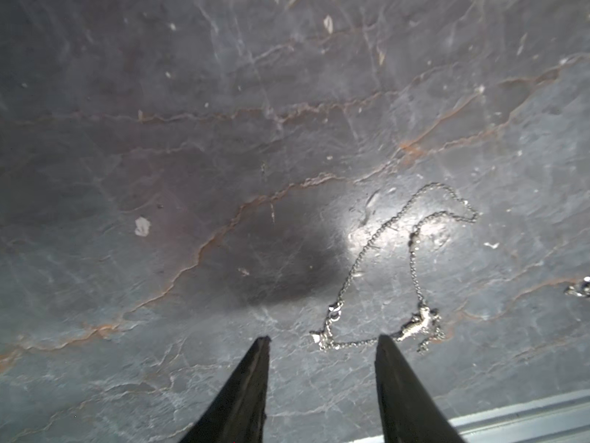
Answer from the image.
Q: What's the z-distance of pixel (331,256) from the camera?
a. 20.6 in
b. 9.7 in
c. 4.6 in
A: c.
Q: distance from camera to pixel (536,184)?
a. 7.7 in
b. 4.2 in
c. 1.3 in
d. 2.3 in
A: b.
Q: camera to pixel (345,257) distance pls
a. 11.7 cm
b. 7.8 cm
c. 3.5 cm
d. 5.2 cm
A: a.
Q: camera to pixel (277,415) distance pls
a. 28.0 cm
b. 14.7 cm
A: b.
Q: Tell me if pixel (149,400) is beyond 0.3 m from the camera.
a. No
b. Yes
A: a.
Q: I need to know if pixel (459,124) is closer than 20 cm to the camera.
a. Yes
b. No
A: a.
